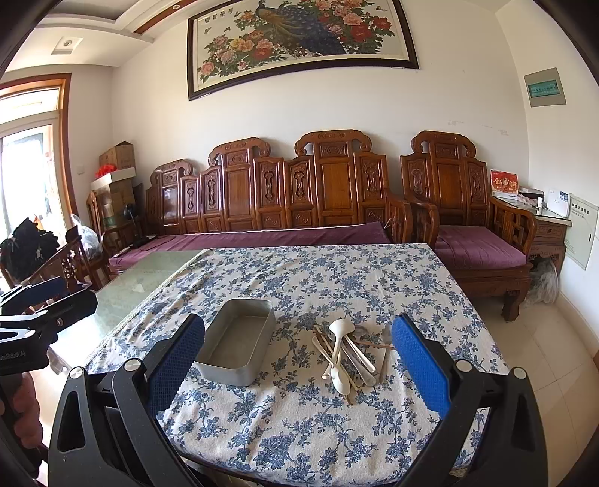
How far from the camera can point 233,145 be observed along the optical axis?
1561 mm

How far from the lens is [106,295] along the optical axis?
0.696 metres

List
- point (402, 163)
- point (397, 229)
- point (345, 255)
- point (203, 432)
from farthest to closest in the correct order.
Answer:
point (402, 163), point (397, 229), point (345, 255), point (203, 432)

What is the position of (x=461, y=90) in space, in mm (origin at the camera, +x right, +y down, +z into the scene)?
(1195, -1189, 1048)

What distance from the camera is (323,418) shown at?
291mm

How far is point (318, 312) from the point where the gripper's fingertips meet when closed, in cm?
43.4

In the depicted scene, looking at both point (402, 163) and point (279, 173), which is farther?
point (279, 173)

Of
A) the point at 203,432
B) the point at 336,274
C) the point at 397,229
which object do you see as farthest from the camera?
the point at 397,229

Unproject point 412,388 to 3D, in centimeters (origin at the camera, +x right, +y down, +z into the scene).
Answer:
(19.5, 23.2, 31.0)

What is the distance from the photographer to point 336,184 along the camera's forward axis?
4.842 feet

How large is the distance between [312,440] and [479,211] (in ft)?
5.577

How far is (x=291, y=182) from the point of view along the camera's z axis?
1543mm

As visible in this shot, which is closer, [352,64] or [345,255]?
[345,255]

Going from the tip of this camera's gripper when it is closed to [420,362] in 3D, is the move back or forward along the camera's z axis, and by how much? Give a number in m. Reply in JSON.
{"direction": "back", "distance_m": 0.049}

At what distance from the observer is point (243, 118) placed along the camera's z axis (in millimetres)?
1502

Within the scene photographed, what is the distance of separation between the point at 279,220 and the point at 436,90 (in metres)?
1.529

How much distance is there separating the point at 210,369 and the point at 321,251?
61.8 centimetres

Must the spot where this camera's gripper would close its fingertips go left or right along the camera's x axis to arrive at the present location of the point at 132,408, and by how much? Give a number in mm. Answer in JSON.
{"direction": "left", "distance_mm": 52}

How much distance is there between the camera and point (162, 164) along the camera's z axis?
1762 millimetres

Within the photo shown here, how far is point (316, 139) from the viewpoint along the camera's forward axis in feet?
4.699

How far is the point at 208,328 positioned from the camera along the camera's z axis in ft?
1.459

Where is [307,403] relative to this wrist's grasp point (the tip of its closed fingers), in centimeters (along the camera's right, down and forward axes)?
(1.4, 21.1, 19.2)

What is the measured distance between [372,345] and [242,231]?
54.64 inches

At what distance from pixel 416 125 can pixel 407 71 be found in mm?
431

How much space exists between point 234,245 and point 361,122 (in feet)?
3.890

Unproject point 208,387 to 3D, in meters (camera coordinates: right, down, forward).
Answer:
(-0.169, 0.253, 0.358)

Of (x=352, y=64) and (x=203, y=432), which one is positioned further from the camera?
(x=352, y=64)
